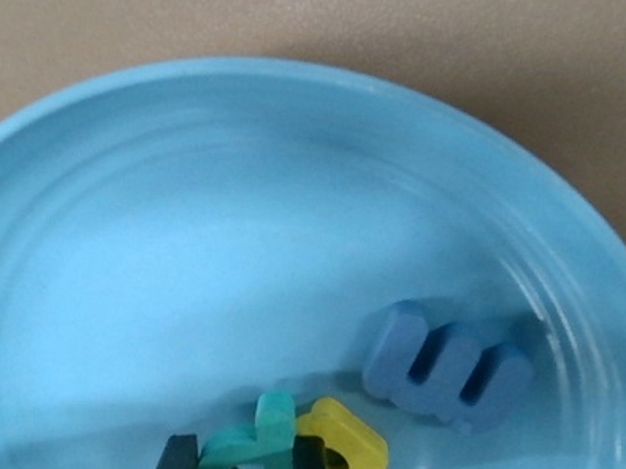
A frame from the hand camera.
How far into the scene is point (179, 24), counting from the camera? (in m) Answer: ~0.139 m
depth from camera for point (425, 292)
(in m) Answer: ~0.148 m
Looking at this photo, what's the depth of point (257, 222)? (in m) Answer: ~0.146 m
